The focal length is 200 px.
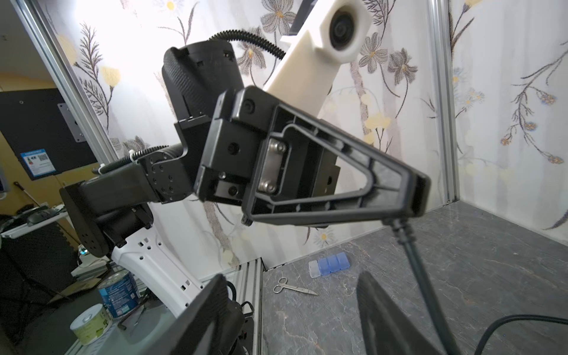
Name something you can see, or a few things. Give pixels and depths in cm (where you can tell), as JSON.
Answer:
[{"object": "blue pill box", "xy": [330, 264], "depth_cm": 57.6}, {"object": "dark grey cable", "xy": [414, 261]}]

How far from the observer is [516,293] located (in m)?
0.389

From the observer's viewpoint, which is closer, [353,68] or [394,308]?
[394,308]

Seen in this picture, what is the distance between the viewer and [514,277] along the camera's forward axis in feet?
1.364

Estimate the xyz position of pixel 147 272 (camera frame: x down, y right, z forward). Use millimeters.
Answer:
(160, -243, 344)

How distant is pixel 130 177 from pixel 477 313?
2.072ft

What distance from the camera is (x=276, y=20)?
566mm

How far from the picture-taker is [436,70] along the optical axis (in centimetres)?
62.2

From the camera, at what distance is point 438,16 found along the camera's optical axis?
575 mm

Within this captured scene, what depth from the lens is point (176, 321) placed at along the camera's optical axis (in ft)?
0.220

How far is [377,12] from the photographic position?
57.9cm

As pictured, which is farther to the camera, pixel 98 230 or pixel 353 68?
pixel 353 68

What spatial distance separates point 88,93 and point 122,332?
665mm

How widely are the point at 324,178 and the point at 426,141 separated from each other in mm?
728

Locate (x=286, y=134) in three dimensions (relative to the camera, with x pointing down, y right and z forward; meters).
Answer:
(-0.021, -0.001, 0.115)

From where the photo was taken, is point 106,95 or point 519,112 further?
point 106,95

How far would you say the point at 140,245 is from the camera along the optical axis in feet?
1.152

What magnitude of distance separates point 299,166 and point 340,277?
0.528m
